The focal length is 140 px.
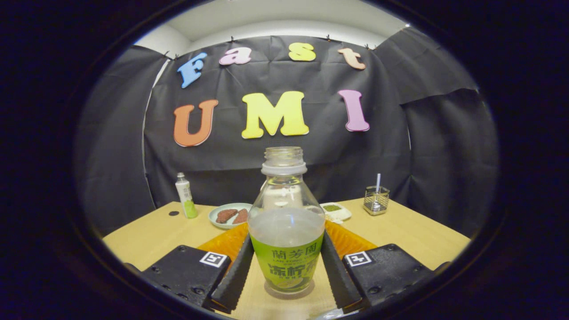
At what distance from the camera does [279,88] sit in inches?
25.79

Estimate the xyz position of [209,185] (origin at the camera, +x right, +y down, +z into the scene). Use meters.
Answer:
(-0.400, 0.129, 0.635)

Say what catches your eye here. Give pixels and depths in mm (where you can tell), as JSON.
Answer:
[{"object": "uncapped clear bottle", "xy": [286, 222]}, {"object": "clear square glass", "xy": [376, 200]}, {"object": "wooden table", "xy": [413, 235]}, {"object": "pale plate", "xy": [212, 219], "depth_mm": 420}, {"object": "small white dish", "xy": [337, 210], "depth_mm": 476}, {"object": "orange ribbed coaster", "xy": [351, 242], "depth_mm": 87}]

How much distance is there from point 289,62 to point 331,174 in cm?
77.0

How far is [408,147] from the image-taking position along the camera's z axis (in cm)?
69.1

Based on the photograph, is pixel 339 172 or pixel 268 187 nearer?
pixel 268 187

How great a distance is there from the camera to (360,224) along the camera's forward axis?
366 mm

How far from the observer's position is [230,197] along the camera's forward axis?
645 mm

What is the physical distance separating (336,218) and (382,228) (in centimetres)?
16.4

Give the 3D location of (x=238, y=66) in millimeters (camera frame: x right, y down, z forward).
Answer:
(-303, -671, 628)

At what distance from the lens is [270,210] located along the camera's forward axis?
0.312 feet

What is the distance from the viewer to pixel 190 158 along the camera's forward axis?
62.3 centimetres

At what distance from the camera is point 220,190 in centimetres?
64.1

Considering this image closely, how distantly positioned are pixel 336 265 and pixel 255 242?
6.3cm

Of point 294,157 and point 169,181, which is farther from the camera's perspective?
point 169,181

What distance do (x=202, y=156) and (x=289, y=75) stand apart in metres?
0.680

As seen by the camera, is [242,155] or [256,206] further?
[242,155]

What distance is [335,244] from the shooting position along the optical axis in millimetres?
88
